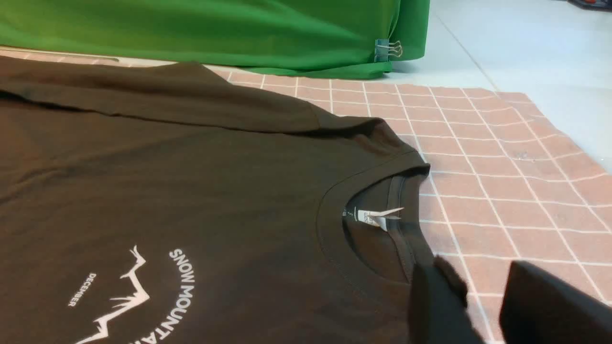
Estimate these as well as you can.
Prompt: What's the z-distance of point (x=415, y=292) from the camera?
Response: Looks like 0.114 meters.

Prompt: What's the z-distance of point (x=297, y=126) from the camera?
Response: Looks like 0.483 meters.

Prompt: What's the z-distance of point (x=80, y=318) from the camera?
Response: Looks like 0.276 meters.

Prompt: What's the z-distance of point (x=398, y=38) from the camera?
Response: Looks like 0.643 meters.

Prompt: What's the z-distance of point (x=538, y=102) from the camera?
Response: Looks like 0.593 meters.

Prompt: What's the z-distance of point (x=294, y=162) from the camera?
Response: Looks like 0.437 meters.

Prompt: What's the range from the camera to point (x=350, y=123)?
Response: I'd estimate 0.485 meters.

